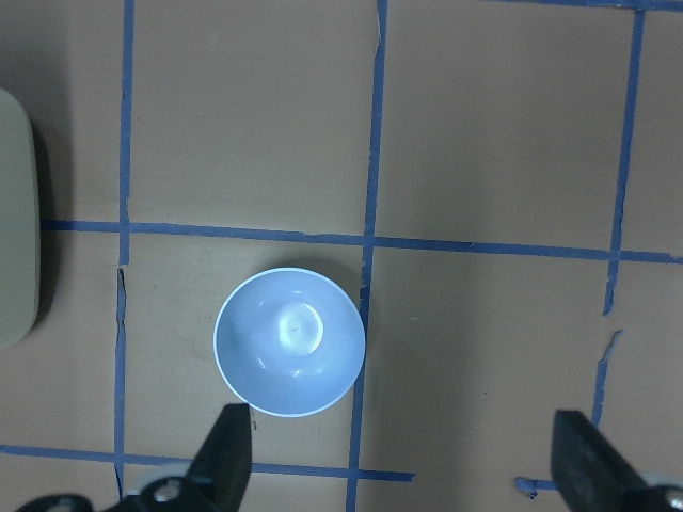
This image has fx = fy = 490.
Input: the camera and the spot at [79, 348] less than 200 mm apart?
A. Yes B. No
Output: B
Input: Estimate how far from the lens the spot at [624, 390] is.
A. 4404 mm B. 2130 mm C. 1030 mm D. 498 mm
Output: D
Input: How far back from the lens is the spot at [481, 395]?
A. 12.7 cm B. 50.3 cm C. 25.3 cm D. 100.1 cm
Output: B
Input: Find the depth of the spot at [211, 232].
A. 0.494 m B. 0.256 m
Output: A
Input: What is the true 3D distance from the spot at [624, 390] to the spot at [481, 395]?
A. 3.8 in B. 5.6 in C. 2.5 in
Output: B
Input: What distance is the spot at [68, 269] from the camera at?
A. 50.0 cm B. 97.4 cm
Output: A
